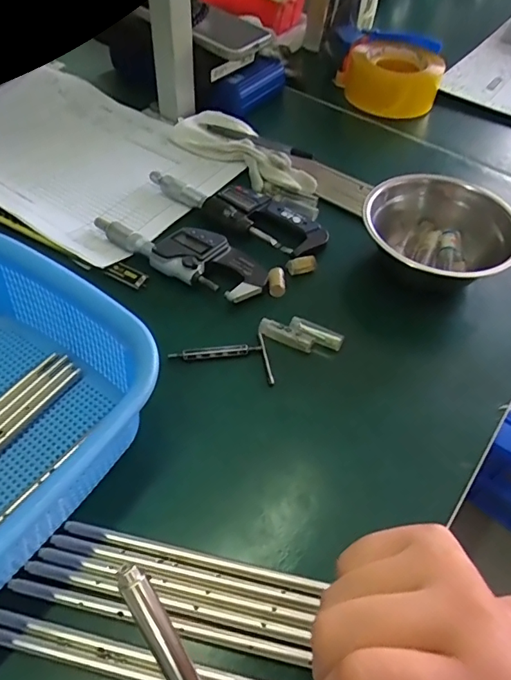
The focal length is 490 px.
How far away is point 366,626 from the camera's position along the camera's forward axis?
145 mm

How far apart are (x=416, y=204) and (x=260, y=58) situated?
0.287 metres

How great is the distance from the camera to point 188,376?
0.357 meters

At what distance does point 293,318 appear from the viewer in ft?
1.246

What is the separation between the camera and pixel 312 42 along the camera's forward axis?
0.672 meters

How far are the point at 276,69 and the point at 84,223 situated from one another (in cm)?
30.6

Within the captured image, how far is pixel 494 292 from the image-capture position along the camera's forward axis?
1.378 ft

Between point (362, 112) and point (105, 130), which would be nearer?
point (105, 130)

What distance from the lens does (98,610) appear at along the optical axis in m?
0.257

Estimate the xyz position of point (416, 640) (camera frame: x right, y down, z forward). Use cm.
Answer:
(4.6, 8.6, 13.9)

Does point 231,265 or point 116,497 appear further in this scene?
point 231,265

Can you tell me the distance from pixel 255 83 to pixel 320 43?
0.171 metres

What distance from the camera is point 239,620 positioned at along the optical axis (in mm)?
255

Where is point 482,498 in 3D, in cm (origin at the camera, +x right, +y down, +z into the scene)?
(46.9, 32.8, 101.1)

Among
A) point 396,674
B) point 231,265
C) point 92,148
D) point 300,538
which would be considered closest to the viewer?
point 396,674

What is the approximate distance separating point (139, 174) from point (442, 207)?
29.1 cm

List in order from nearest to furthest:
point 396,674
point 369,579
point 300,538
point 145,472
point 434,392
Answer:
1. point 396,674
2. point 369,579
3. point 300,538
4. point 145,472
5. point 434,392

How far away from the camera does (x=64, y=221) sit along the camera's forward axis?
0.442m

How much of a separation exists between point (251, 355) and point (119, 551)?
160 millimetres

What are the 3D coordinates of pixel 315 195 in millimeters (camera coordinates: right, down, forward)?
(58, -141, 474)

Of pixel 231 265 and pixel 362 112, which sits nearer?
pixel 231 265

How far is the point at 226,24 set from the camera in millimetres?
566

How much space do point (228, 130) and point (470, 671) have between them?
0.504 metres
